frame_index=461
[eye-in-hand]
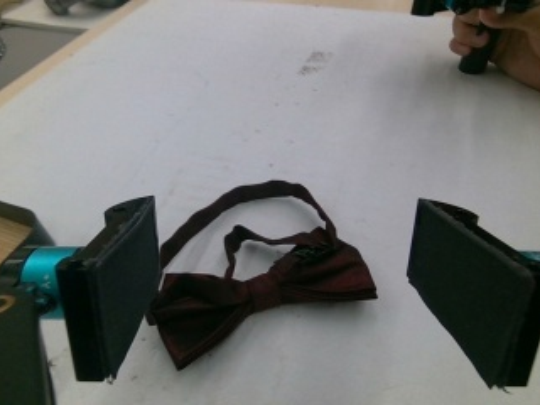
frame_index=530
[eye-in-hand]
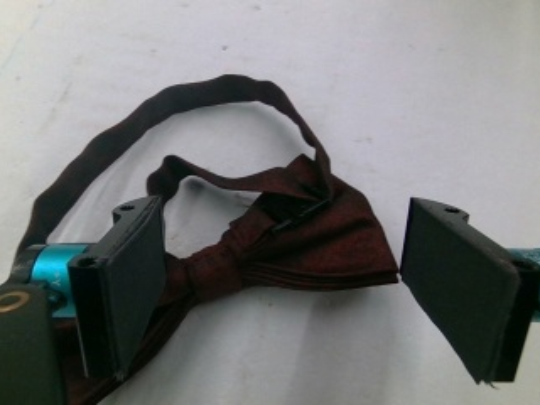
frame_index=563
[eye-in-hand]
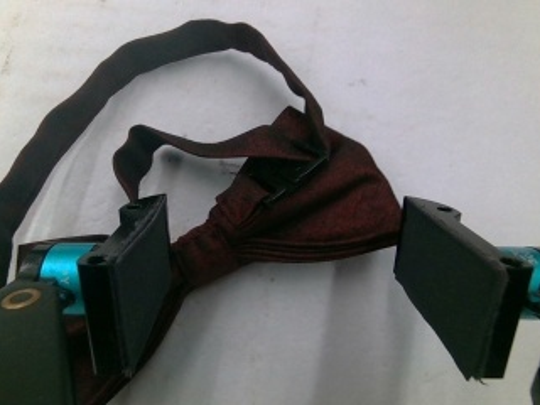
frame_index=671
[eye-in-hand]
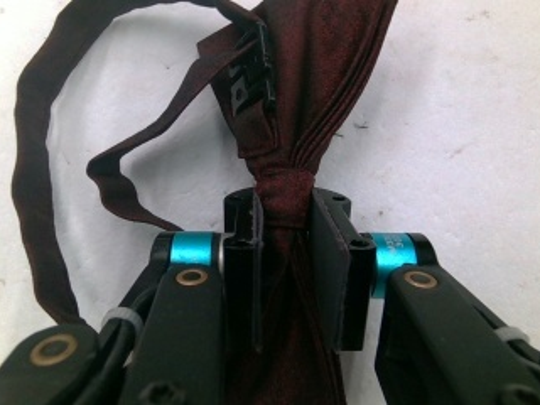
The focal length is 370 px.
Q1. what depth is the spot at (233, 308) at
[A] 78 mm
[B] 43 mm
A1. [A]

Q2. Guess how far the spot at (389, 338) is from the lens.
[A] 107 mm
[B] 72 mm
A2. [B]

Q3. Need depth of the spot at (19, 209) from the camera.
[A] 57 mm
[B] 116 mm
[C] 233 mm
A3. [B]

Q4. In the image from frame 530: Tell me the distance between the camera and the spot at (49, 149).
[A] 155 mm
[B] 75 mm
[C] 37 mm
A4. [A]

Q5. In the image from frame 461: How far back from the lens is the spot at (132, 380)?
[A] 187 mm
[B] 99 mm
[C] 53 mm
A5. [A]

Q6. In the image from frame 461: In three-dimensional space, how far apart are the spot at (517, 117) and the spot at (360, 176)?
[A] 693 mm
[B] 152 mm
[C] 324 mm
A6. [B]

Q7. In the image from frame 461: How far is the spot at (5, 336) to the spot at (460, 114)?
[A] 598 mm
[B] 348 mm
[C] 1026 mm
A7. [B]

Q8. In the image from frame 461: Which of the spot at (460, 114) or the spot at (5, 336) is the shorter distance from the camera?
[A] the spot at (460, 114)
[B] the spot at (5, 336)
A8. [B]

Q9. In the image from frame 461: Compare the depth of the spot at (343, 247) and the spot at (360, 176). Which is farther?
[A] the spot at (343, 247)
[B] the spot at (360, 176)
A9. [B]

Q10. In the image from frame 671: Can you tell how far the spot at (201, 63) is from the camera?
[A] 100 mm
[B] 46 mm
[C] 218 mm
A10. [A]

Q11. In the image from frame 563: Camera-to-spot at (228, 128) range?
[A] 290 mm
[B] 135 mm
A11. [B]

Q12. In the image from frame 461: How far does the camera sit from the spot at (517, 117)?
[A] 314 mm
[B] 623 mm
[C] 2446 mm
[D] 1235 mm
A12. [A]

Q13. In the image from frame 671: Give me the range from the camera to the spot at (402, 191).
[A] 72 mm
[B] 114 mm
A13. [B]

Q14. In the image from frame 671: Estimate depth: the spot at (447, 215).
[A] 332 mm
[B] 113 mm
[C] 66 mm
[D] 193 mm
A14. [B]

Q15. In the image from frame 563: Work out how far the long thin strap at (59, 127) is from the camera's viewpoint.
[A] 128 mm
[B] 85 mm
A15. [A]

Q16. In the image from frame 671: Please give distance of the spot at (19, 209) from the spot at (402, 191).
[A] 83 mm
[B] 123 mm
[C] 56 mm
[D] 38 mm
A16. [B]

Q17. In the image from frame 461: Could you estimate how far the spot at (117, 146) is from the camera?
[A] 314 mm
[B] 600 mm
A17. [A]

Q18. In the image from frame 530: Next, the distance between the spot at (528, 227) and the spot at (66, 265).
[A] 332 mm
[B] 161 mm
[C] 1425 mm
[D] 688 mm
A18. [B]

